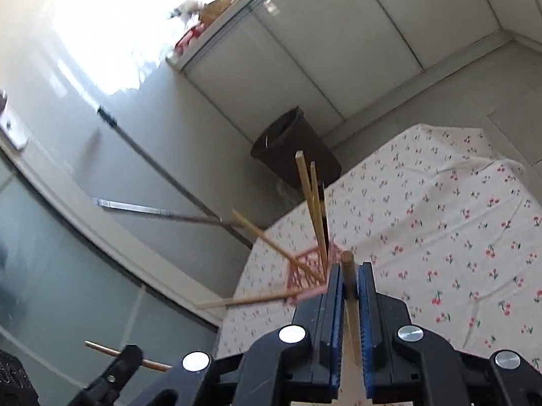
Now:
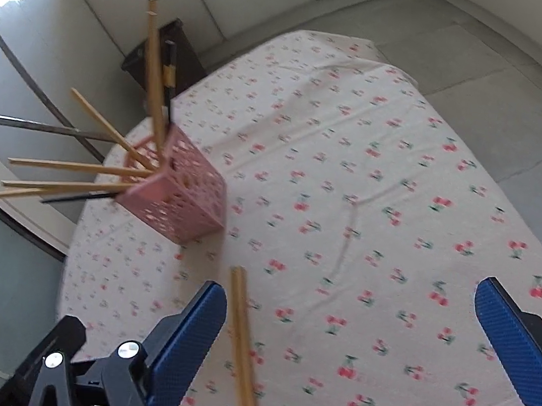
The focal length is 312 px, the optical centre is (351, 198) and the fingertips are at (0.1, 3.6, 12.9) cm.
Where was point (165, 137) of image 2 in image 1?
[327, 252]
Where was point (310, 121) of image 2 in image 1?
[439, 225]
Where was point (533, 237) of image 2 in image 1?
out of view
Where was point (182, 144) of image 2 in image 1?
[338, 255]
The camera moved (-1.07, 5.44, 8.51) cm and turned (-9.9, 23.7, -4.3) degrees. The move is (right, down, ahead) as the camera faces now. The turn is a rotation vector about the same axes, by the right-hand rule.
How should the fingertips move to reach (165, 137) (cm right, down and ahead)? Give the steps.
Same point in image 1: (327, 252)
Lens distortion: too large to triangulate
Depth ≈ 24.5 cm
Right of the camera ≈ -17.0 cm
Down from the camera ≈ -5.6 cm
Offset = (right, down, depth) - fingertips = (-17.0, -5.6, 24.5) - (0.1, 3.6, 12.9) = (-17.1, -9.2, 11.6) cm
If I closed now, would that point be between the fingertips? no
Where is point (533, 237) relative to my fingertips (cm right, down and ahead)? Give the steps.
Same point in image 1: out of view, so can't triangulate
Depth ≈ 21.8 cm
Right of the camera ≈ 14.7 cm
Down from the camera ≈ 3.2 cm
Offset = (right, down, depth) - fingertips = (14.7, 3.2, 21.8) - (0.1, 3.6, 12.9) = (14.6, -0.4, 8.9) cm
If I closed now, would that point be between the fingertips? no
